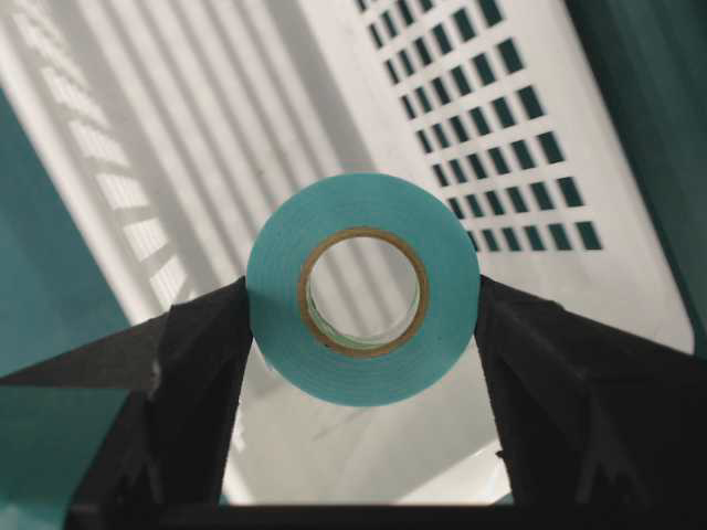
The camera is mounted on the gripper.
Check whether the distance from the camera to point (552, 212) is below 100 mm. Answer yes or no.
Answer:
No
Tell me the distance from the viewpoint to point (113, 144). Roughly is fine. Tell me briefly.
Answer:
Close to 285 mm.
Can you tell how much farther the camera is from point (473, 387) than from point (103, 186)? Roughly is fine. Tell me briefly.
Answer:
Something like 51 mm.
Point (157, 255) and point (473, 387): distance? Roughly is fine. Tell me briefly.
Answer:
115 mm
From this vantage point, how far off is point (463, 69)? Roughly is fine. Tell me briefly.
Answer:
Depth: 253 mm.
How far does point (157, 255) lie from the point of view of this shot? Roughly is fine. Tell me briefly.
Answer:
Maybe 237 mm.
